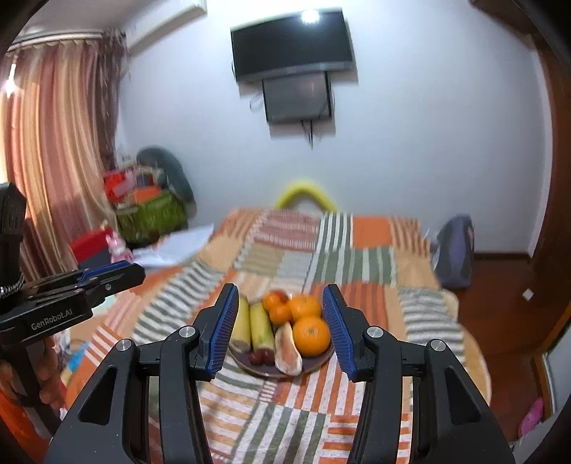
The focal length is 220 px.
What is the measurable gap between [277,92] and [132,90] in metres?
1.48

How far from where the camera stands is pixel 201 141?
145.5 centimetres

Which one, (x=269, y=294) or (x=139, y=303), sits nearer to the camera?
(x=269, y=294)

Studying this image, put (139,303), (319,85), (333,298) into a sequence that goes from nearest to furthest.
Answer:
(333,298) < (139,303) < (319,85)

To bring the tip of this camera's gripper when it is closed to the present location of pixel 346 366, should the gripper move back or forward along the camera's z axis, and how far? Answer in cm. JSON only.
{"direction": "back", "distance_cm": 5.9}

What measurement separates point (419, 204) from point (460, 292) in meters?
0.64

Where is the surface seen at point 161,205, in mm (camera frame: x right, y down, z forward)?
(-885, -231, 1481)

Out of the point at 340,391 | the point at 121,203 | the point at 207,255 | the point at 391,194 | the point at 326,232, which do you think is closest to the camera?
the point at 340,391

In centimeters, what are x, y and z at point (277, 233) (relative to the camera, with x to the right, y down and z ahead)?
(-0.4, -0.9, 66.5)

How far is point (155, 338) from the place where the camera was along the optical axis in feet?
1.17

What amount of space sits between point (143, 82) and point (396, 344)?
2.26m

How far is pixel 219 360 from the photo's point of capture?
0.07 meters

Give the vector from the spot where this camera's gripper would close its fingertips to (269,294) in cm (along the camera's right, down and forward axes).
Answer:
(-1.8, 6.7, 25.5)

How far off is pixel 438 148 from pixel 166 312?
5.041 feet

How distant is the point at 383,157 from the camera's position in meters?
1.17

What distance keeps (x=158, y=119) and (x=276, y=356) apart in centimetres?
190.6

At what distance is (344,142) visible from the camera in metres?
1.21

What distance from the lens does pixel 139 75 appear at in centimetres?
128.9

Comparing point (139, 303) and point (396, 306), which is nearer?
point (396, 306)

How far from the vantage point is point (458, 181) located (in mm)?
1055

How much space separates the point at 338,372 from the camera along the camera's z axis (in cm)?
28.0

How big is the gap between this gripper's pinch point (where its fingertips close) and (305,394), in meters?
0.23

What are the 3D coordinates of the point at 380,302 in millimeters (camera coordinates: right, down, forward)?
(208, 135, 405)

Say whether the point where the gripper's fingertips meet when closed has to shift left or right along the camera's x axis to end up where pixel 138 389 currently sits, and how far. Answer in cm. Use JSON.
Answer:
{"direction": "left", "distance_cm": 4.7}

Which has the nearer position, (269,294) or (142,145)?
(269,294)

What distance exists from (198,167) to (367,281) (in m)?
1.51

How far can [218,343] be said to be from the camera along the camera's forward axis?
0.238 feet
